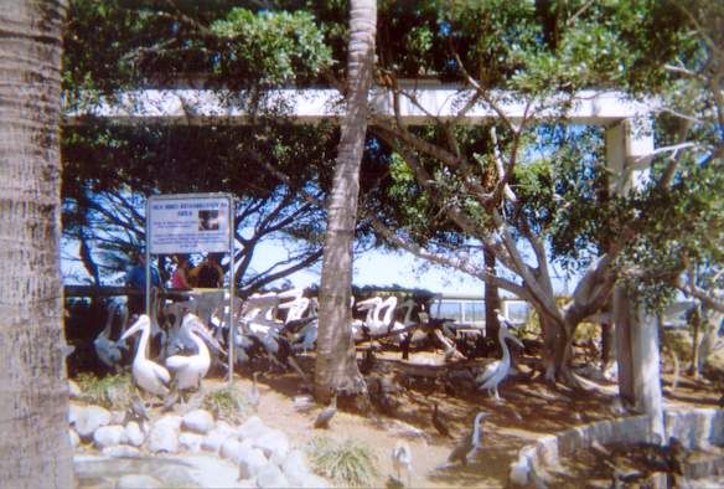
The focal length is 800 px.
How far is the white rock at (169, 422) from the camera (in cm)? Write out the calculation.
Endpoints: (153, 423), (180, 426)
Real span ≈ 29.1 cm
Apparent span = √((180 − 153)² + (426 − 423)²) = 27 px
Depth = focal length × real span / apparent span = 800 × 29.1 / 27 = 862.2 cm
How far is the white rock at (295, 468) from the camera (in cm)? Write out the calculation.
Endpoints: (295, 449), (295, 486)
Real span ≈ 34.9 cm
Apparent span = 486 − 449 = 37 px
Depth = focal length × real span / apparent span = 800 × 34.9 / 37 = 754.6 cm
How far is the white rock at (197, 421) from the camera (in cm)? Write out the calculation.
Endpoints: (181, 421), (214, 421)
Real span ≈ 35.0 cm
Apparent span = 214 − 181 = 33 px
Depth = focal length × real span / apparent span = 800 × 35.0 / 33 = 848.5 cm
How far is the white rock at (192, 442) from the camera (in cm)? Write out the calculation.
Endpoints: (179, 441), (202, 441)
Real span ≈ 24.2 cm
Apparent span = 202 − 179 = 23 px
Depth = focal length × real span / apparent span = 800 × 24.2 / 23 = 841.7 cm
